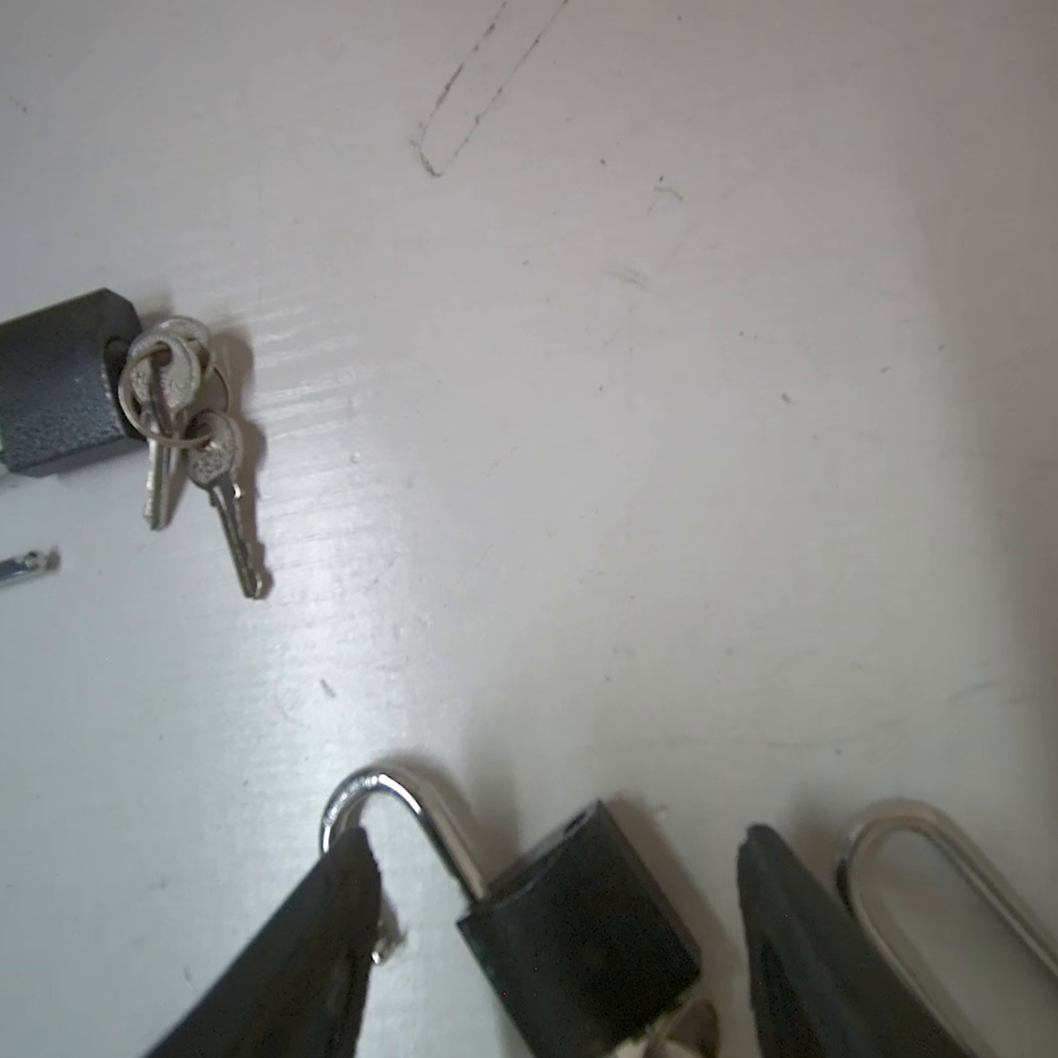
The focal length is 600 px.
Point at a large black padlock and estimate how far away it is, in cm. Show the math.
Pixel: (575, 933)
Opposite edges: (465, 939), (600, 802)
Size in pixels = sqrt((600 - 465)**2 + (939 - 802)**2) = 192 px
Real size ~ 3.2 cm
Distance = focal length * real size / size in pixels = 600 * 3.2 / 192 = 10.0 cm
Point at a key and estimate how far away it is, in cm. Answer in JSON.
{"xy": [212, 462], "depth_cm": 12.9}
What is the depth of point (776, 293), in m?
0.120
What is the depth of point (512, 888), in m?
0.102
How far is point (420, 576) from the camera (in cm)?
12.2
